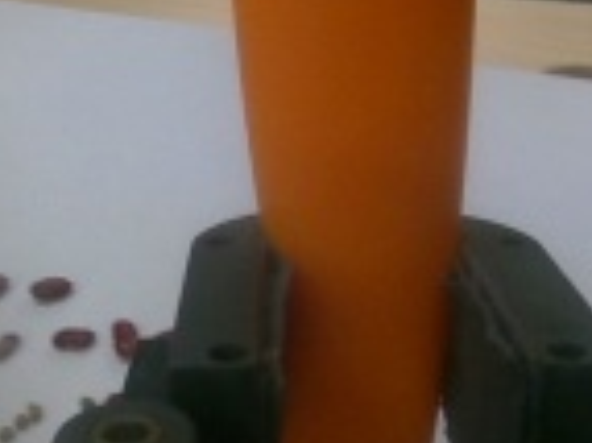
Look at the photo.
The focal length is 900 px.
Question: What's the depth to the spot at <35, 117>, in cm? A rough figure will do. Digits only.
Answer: 42

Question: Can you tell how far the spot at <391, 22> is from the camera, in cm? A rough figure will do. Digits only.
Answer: 8

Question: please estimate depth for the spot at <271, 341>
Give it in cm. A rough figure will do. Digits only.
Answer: 8

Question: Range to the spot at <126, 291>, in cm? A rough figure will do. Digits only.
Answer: 32

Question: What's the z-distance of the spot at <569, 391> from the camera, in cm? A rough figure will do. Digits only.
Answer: 7

